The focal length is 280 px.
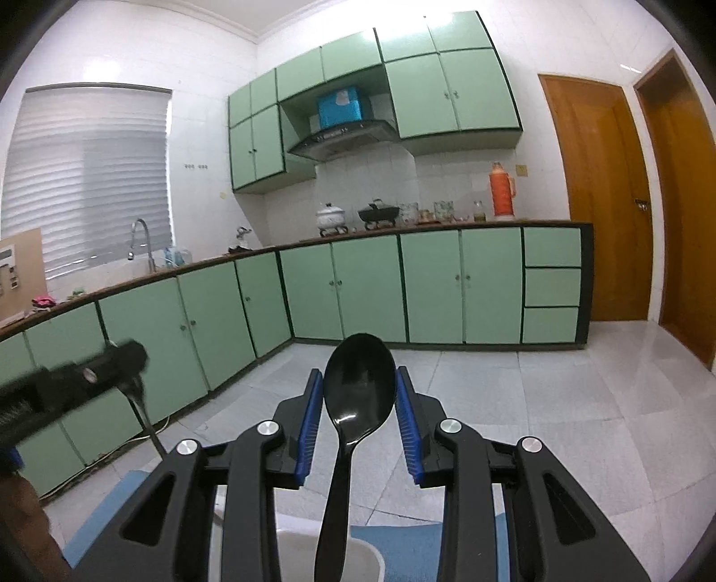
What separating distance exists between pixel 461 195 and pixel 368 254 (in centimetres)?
87.6

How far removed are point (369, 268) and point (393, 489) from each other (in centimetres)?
128.8

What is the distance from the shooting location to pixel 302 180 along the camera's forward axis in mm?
2277

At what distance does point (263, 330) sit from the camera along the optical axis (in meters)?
1.85

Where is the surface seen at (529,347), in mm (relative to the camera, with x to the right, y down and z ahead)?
(1043, 256, 1432)

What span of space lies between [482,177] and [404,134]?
694 mm

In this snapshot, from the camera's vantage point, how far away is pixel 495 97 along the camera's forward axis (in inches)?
45.14

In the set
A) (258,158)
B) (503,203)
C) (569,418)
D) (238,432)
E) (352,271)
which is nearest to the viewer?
(569,418)

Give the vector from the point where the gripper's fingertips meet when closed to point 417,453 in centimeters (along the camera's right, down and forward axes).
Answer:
(1.6, 0.6, -6.0)

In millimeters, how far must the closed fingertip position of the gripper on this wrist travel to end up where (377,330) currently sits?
1719

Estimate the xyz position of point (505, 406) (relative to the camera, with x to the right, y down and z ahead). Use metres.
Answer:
(0.655, 0.450, 1.035)

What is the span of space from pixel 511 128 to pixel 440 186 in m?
0.76

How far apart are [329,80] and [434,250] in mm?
1483

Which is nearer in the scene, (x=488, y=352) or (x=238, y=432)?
(x=238, y=432)

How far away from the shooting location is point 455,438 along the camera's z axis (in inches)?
2.68

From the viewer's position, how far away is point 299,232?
2.49 metres

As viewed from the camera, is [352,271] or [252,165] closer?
[352,271]

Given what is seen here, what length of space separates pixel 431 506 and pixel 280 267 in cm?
182.5

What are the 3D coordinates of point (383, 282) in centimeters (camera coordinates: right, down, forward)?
(15.8, -14.3, 171.9)

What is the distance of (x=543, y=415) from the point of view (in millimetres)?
906

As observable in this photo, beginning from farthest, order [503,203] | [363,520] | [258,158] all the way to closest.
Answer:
[258,158] > [503,203] > [363,520]

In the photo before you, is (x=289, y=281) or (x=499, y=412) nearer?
(x=499, y=412)

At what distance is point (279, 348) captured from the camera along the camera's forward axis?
2.11m

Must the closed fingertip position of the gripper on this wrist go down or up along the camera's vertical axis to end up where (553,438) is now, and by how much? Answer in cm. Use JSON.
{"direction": "down", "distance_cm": 47.7}

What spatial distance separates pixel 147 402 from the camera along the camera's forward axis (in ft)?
3.35

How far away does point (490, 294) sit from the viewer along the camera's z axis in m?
1.45

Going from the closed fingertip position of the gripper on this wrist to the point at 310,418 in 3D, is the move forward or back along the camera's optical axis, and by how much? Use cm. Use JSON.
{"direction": "back", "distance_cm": 4.3}
